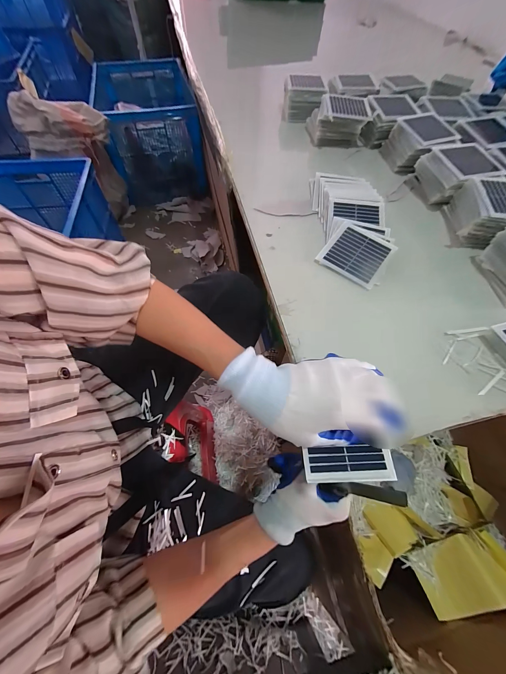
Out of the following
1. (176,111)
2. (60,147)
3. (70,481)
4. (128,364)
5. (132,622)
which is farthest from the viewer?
(176,111)

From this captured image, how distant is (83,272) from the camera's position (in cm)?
21.5

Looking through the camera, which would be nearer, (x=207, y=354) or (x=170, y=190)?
(x=207, y=354)

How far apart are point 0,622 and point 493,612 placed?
829mm

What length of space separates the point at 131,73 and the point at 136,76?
1.63 inches

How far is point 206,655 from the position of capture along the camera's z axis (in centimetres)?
70.6

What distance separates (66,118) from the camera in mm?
980

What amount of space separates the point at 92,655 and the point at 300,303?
0.40 meters

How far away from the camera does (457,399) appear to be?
0.29 metres

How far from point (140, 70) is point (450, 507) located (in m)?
2.82

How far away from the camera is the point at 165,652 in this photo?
0.71m

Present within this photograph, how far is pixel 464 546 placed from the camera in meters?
0.57

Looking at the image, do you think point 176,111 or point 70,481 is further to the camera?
point 176,111

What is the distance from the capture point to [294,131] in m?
0.63

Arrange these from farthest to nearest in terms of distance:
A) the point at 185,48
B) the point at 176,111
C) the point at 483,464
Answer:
the point at 176,111
the point at 185,48
the point at 483,464

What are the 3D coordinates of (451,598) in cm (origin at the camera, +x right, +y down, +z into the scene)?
(42.5, 56.1, 53.9)

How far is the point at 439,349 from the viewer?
32.0 cm

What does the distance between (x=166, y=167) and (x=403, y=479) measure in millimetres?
1923

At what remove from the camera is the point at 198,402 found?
103.3 cm

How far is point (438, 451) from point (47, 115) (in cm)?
184.9

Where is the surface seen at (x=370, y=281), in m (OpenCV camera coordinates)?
(0.175, -0.084, 0.366)

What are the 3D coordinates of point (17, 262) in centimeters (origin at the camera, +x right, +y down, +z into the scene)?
(-17.9, -5.6, 18.1)

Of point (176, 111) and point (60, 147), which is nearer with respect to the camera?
point (60, 147)
